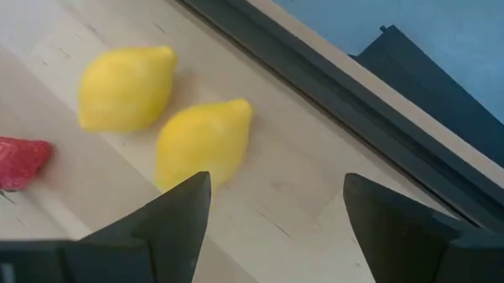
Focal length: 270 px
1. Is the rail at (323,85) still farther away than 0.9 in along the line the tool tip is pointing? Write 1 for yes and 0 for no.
1
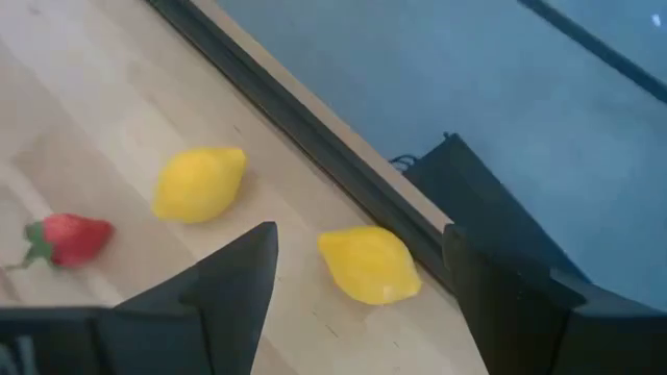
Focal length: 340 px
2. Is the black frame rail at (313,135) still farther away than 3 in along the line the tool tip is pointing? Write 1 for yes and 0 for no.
1
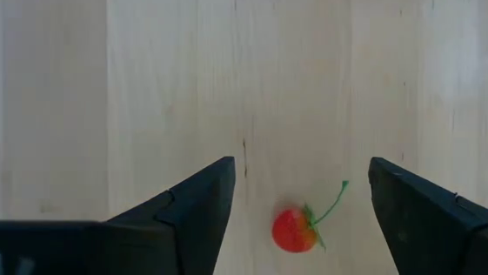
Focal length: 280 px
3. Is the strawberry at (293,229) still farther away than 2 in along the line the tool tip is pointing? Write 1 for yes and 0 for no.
0
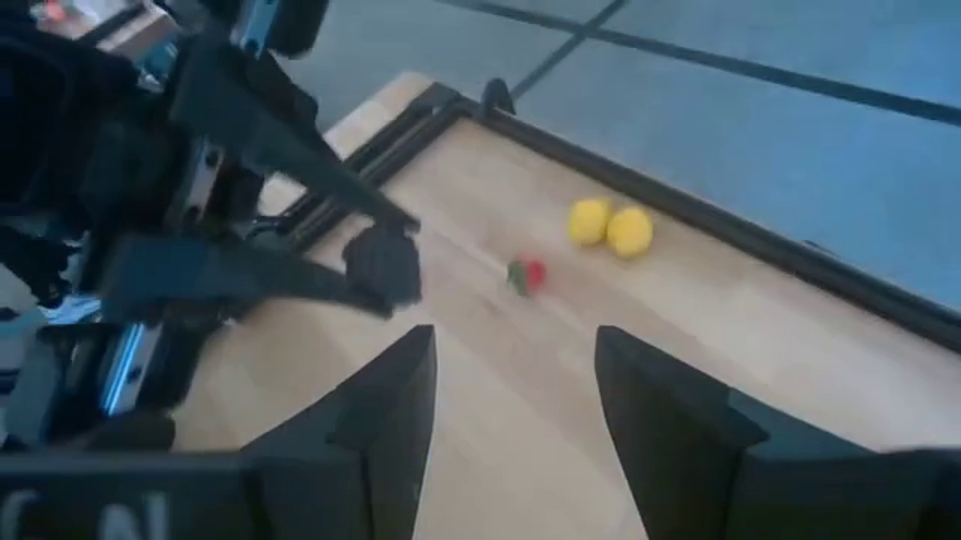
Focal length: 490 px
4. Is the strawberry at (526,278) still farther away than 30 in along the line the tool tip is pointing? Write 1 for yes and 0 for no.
0
